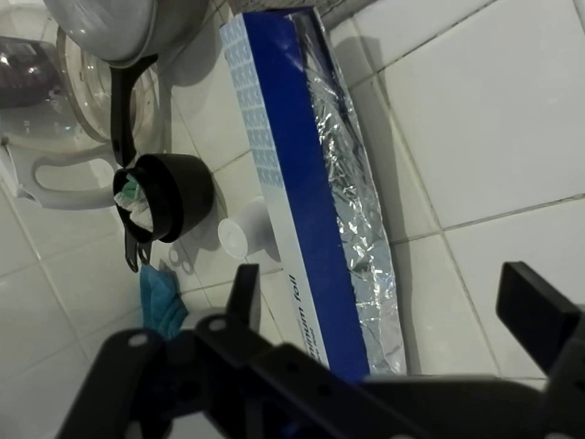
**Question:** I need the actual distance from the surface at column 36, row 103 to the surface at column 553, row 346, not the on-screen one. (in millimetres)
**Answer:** 510mm

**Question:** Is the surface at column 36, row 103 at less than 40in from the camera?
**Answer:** yes

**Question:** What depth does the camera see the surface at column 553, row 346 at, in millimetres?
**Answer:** 126mm

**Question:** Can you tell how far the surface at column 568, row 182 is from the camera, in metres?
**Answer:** 0.240m

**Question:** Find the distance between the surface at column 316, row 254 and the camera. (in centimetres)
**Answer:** 30.6cm

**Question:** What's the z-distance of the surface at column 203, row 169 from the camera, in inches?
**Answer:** 18.0in

